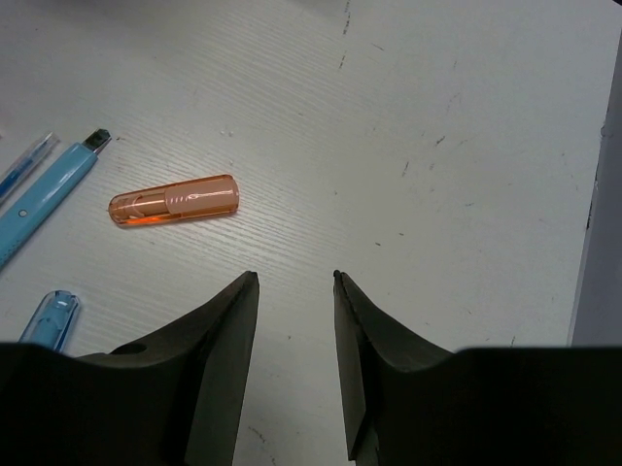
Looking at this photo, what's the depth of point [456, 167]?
32.8 cm.

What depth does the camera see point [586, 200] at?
35.8 cm.

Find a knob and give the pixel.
Not found.

